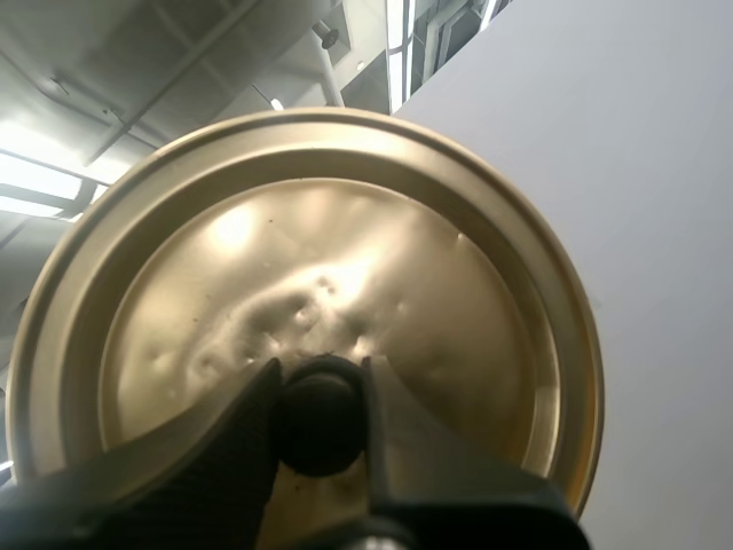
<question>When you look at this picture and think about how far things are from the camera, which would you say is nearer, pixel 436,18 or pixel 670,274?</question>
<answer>Pixel 670,274 is nearer the lens.</answer>
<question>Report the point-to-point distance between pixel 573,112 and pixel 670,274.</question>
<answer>It's about 7.1 in.</answer>
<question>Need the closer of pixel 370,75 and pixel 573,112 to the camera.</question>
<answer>Pixel 573,112 is closest.</answer>
